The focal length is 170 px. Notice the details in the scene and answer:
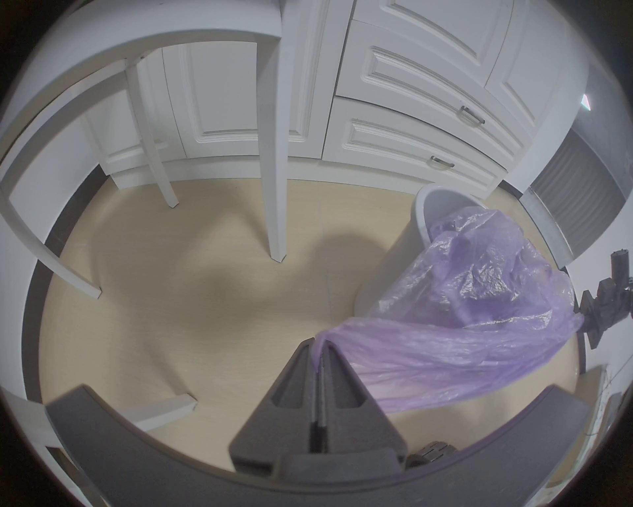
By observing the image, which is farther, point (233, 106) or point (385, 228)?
point (385, 228)

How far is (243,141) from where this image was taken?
382mm

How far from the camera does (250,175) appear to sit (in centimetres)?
48.8

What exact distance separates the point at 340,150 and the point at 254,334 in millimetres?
494

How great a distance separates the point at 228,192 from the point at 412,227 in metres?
0.49

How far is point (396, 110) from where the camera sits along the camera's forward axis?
327 millimetres

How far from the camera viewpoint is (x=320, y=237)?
41.5 cm

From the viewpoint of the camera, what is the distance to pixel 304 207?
1.513 feet

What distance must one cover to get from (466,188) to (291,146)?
700 mm

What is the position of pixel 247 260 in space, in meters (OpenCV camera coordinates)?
(-0.147, 0.013, 0.354)

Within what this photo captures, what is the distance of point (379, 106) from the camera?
322mm

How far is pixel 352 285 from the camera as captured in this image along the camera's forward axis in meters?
0.36

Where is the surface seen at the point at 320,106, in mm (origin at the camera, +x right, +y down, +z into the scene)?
(12, -350, 326)

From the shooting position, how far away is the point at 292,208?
455 millimetres

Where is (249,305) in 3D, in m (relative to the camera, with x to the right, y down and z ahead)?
(-0.125, 0.097, 0.305)

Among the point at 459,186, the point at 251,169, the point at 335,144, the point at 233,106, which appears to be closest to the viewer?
the point at 233,106

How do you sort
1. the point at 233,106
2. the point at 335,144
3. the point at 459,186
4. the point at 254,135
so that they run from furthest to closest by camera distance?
the point at 459,186 → the point at 335,144 → the point at 254,135 → the point at 233,106

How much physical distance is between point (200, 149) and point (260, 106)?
0.40m

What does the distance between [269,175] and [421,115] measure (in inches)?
17.75

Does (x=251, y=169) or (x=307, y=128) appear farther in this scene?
(x=251, y=169)

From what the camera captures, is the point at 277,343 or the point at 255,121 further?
the point at 255,121

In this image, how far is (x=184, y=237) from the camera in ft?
1.17

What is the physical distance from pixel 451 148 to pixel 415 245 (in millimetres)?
545
